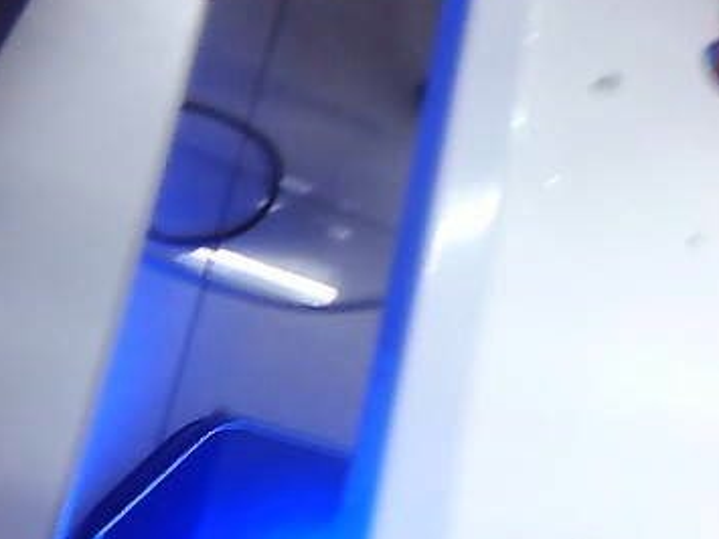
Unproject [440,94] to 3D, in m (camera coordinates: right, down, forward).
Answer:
(0.022, -0.047, 0.249)

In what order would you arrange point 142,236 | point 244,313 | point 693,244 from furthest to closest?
point 244,313
point 693,244
point 142,236

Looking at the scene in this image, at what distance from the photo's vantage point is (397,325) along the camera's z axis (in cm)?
21.8

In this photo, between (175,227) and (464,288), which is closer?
(464,288)

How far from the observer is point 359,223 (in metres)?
1.22

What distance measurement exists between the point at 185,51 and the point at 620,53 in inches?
4.93

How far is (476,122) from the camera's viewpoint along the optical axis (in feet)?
0.78

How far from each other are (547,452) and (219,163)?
3.386ft

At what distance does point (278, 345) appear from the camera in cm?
112.9

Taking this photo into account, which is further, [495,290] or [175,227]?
[175,227]

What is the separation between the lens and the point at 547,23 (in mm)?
255

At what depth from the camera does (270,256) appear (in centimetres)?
117.3

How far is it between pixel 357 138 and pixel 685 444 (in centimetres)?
108.0

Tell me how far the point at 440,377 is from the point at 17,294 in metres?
0.09

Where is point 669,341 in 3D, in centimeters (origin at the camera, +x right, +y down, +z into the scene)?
(7.9, 1.8, 23.0)

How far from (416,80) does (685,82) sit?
3.545 ft

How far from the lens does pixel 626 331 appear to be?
0.23 meters

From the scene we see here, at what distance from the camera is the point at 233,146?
1.21m

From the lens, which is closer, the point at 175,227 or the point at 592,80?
the point at 592,80

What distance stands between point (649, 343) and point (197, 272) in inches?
37.21

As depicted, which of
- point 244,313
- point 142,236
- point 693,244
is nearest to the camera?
point 142,236

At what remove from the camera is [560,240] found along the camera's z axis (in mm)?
229

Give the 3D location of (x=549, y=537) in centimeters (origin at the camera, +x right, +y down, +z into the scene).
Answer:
(4.2, 5.9, 19.8)
